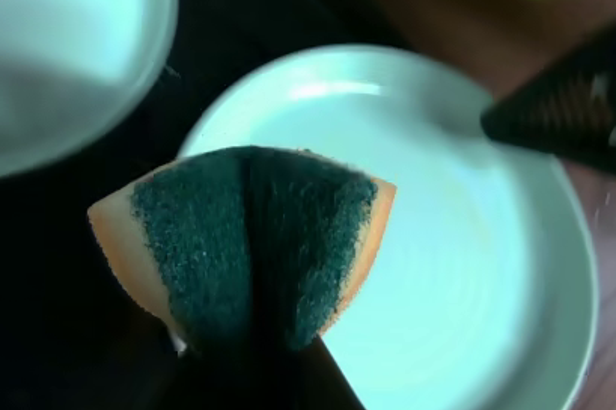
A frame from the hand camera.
Actual length of the sponge at [238, 234], please. Reply in plain English.
=> Maybe 1.8 in.
How wide is the sponge at [238, 234] from the gripper's point of view? Reply in plain English.
=> Around 1.3 in across.
Okay, the plate at [458, 339] versus the sponge at [238, 234]: which one's closer to the camera? Reply in plain English.
=> The sponge, I think.
